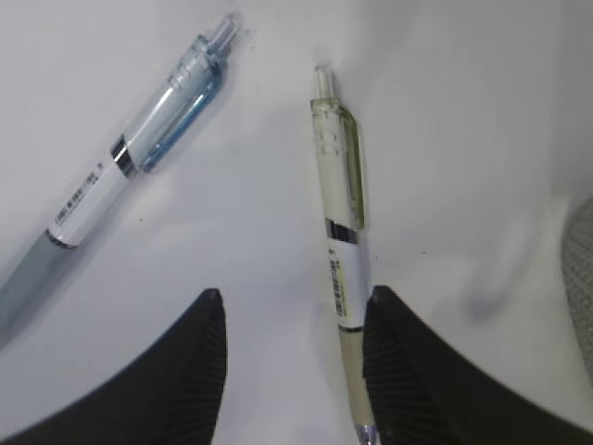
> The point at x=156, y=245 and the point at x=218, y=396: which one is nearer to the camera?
point at x=218, y=396
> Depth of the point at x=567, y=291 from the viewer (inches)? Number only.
7.1
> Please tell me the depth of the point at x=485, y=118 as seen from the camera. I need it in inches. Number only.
6.8
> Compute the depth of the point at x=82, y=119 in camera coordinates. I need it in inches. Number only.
6.2
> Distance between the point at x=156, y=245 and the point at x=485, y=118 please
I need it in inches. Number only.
5.2
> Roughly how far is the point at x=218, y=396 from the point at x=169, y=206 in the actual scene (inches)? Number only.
3.1
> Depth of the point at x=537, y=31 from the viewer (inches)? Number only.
6.7
